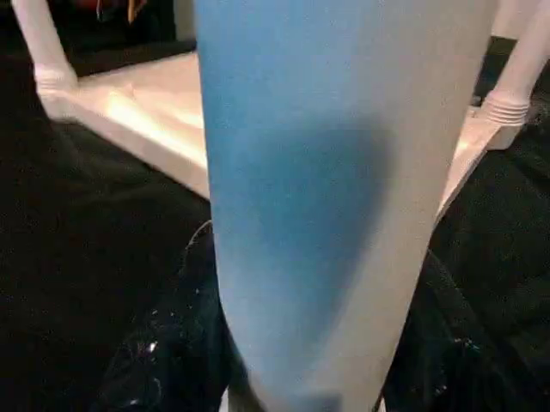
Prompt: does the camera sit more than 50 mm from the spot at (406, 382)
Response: yes

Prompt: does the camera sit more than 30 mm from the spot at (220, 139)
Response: yes

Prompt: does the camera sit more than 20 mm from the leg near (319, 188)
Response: yes

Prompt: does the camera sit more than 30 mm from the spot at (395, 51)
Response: yes

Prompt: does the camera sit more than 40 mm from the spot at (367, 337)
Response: yes

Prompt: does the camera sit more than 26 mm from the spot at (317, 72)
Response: yes

